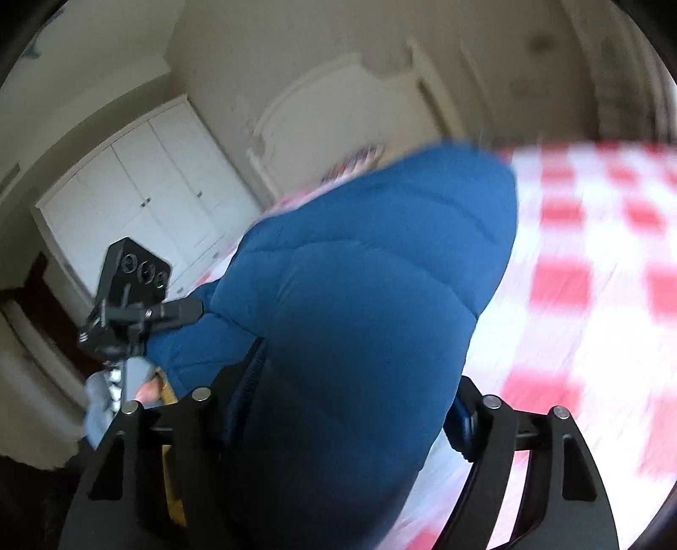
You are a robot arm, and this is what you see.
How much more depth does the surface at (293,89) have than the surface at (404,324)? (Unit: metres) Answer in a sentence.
The surface at (293,89) sits deeper in the scene than the surface at (404,324), by 1.1 m.

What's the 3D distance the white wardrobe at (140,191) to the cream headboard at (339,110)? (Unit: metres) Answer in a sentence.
A straight line from the white wardrobe at (140,191) to the cream headboard at (339,110) would be 1.7 m long.

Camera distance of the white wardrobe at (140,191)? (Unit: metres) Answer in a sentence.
The depth at the white wardrobe at (140,191) is 1.6 m.

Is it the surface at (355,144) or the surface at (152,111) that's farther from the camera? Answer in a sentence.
Ranking the surface at (355,144) and the surface at (152,111) by depth, the farther comes out as the surface at (152,111).

